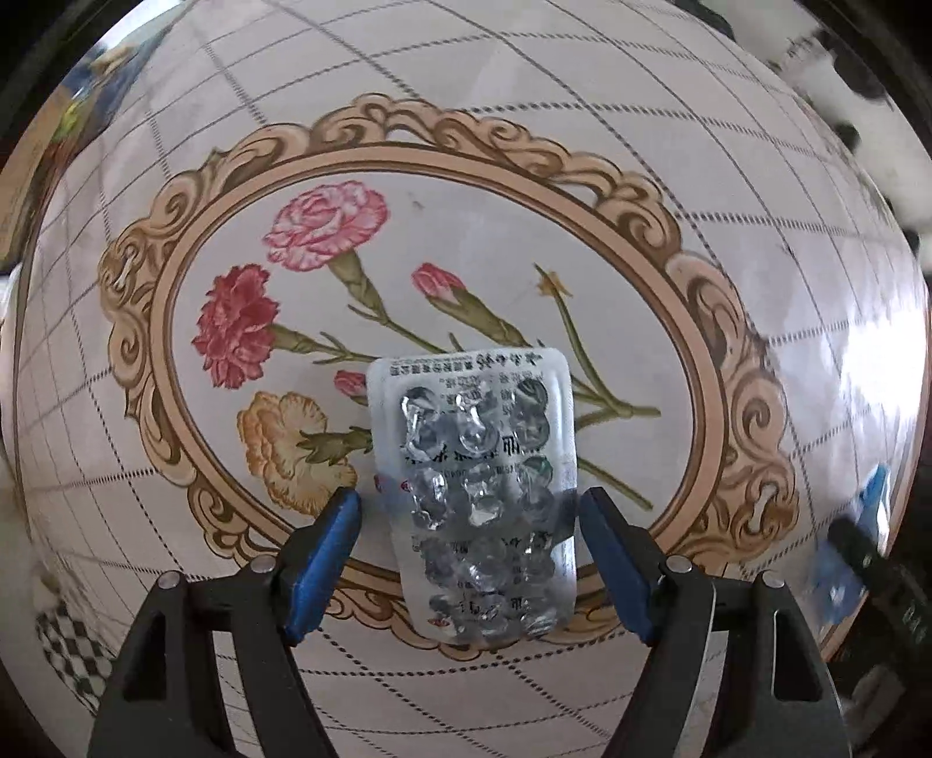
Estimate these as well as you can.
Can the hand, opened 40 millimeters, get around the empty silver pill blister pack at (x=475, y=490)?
no

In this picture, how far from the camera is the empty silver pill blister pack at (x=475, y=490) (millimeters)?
about 111 millimeters

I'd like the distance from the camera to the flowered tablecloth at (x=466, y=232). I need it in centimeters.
about 11 centimeters

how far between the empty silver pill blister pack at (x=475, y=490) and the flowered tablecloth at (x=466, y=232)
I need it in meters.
about 0.09 meters

